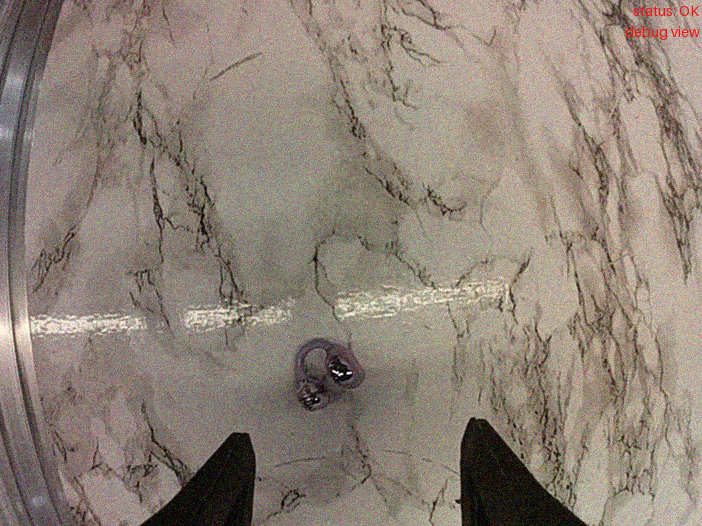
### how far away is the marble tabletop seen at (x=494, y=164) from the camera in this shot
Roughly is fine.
About 17 cm.

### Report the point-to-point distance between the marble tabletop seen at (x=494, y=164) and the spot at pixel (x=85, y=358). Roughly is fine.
About 22 cm.

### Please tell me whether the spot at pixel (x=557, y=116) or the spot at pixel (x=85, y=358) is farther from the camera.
The spot at pixel (x=557, y=116).

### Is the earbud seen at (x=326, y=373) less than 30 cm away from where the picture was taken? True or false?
True.

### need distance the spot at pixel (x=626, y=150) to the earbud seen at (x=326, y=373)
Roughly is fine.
About 21 cm.

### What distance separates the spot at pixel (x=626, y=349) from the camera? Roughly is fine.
About 17 cm.

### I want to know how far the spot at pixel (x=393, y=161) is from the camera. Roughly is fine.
About 16 cm.

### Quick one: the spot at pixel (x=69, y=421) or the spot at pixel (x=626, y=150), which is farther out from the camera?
The spot at pixel (x=626, y=150).

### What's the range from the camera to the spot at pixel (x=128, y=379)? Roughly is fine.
About 15 cm.

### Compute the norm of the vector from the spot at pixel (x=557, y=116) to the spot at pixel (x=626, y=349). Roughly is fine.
About 13 cm.

